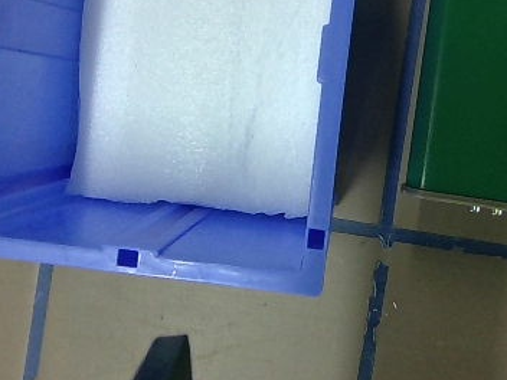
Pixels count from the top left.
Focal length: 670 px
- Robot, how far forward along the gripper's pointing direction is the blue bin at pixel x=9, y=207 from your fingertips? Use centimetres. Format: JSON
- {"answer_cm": 22.5}
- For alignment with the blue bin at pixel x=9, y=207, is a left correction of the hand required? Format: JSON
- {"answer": true}
